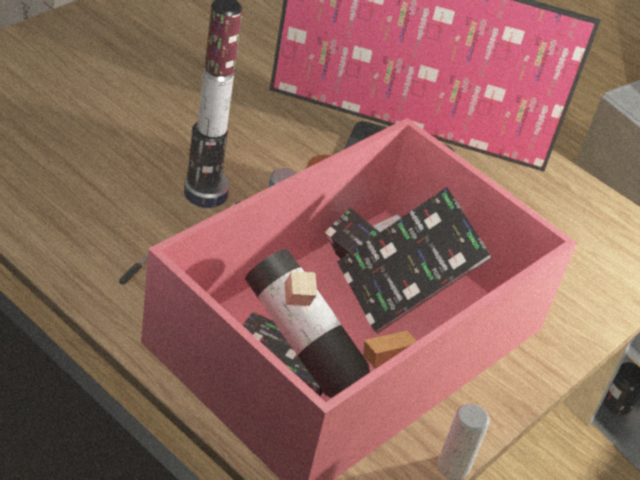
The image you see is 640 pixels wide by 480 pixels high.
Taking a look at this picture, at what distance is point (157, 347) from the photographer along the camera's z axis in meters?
1.989

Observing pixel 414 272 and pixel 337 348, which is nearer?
pixel 337 348

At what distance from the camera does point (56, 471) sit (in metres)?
1.694

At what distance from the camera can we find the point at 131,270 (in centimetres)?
212.2

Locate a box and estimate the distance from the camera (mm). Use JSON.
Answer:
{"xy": [386, 347], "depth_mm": 1936}

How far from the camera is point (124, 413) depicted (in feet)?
4.908

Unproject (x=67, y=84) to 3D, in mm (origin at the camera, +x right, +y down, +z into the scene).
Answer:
(-521, -321, 2493)

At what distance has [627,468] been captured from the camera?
304.4 cm

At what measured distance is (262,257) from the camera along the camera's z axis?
6.957ft

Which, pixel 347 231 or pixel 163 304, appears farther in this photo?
pixel 347 231

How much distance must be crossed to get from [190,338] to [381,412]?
32.0cm

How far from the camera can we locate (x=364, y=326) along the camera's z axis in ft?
6.978

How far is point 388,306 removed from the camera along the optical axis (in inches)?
81.14

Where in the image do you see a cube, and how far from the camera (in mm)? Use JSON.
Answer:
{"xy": [300, 288], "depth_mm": 1911}

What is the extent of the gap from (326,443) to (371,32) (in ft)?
2.877

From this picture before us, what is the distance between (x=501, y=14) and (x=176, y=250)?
76.0 centimetres

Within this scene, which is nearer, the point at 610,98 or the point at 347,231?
the point at 347,231

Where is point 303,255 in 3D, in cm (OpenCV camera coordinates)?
(-3.0, 2.9, 222.6)

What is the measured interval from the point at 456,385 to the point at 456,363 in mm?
82
